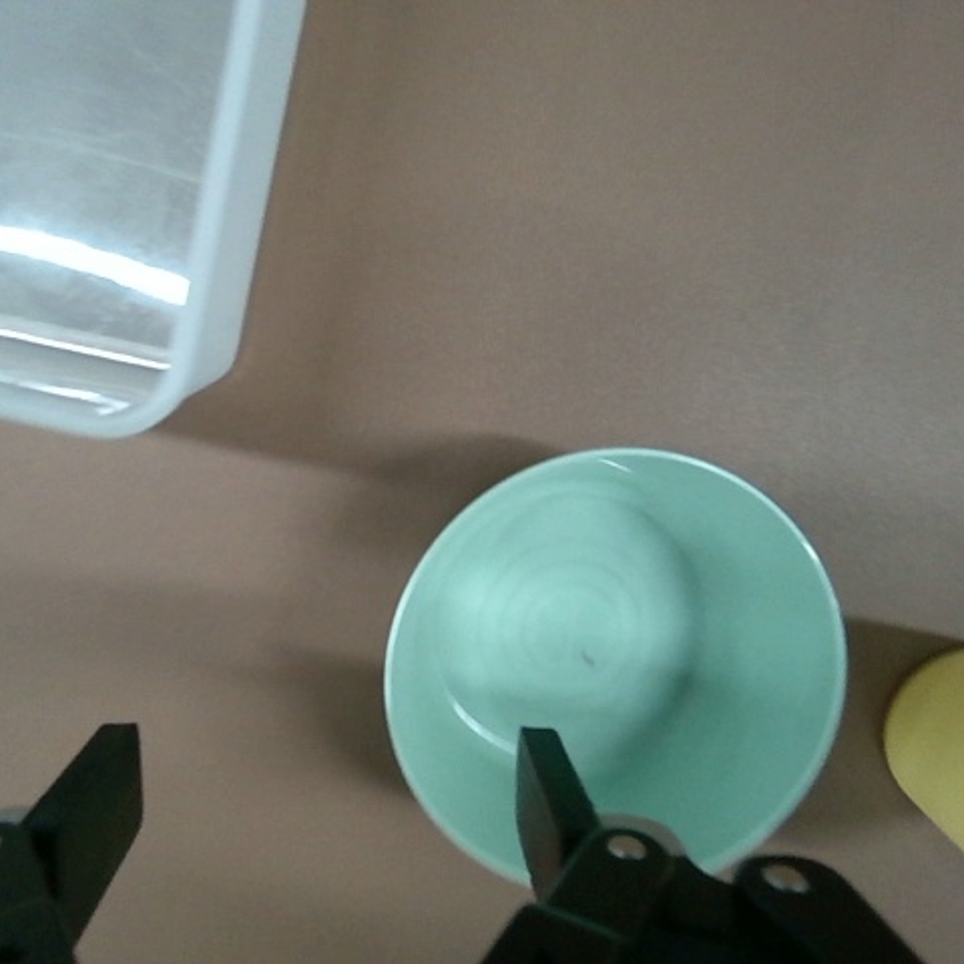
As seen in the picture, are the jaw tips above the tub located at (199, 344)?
No.
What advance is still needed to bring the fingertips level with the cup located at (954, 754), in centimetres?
Approx. 5.4 centimetres.
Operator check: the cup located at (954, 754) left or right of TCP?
Right, no doubt.
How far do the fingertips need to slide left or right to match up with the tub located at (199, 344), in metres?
0.021 metres left.
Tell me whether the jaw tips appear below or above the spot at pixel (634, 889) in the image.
The jaw tips appear above the spot at pixel (634, 889) in the image.
